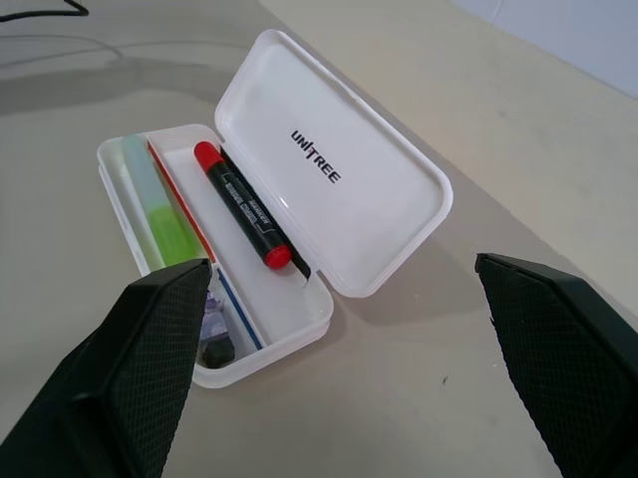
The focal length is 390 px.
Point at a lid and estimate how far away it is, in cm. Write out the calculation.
Location: (355, 196)
Edge pixels: (271, 212), (370, 108)
Size in pixels = sqrt((370 - 271)^2 + (212 - 108)^2) = 144 px
Real size ≈ 9.3 cm
Distance from the camera = focal length * real size / size in pixels = 390 * 9.3 / 144 = 25.2 cm
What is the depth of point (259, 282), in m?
0.243
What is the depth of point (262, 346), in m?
0.215
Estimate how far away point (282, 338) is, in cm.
21.9
